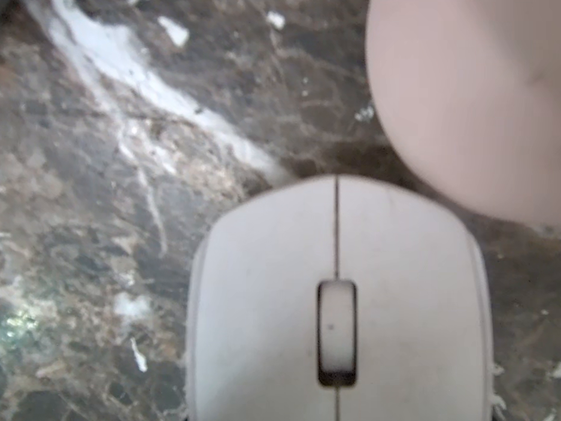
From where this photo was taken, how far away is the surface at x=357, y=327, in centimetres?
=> 6.7
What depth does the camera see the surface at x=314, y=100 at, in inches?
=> 3.1
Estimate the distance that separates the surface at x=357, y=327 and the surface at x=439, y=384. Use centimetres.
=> 1.7
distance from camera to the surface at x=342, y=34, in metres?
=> 0.073
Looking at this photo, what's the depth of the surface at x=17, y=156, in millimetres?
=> 94
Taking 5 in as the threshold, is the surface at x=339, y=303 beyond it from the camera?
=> No
